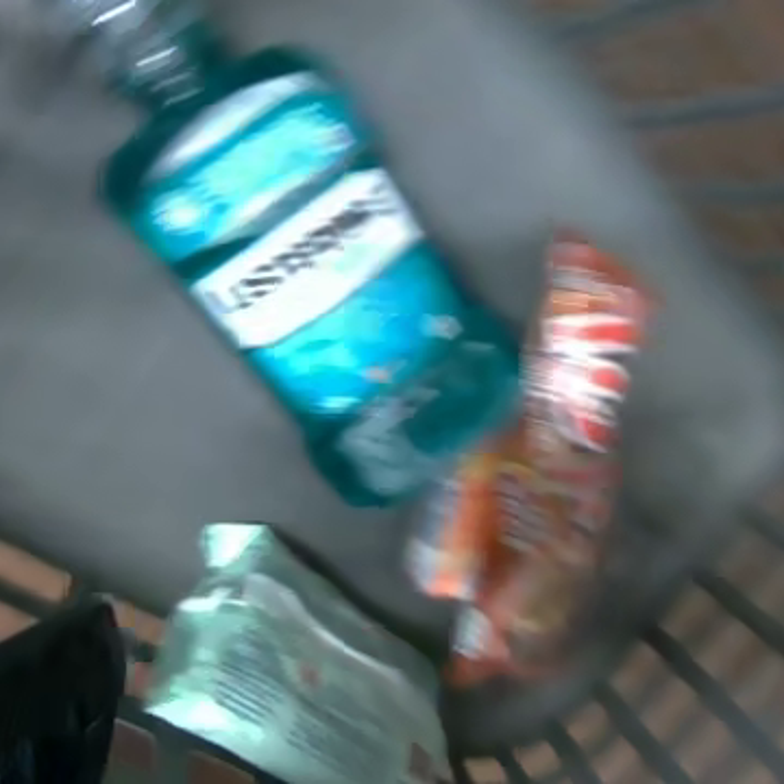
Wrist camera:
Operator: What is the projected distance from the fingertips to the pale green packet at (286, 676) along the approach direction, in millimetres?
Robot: 86
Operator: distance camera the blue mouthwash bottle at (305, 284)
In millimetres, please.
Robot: 202
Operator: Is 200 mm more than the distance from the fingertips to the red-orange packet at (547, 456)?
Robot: yes
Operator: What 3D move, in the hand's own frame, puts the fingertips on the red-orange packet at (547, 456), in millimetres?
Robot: right 33 / down 54 / forward 138
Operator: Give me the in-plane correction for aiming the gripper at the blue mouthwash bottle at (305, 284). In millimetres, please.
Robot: left 42 / up 11
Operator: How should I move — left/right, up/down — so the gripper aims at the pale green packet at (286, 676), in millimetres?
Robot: left 51 / down 101
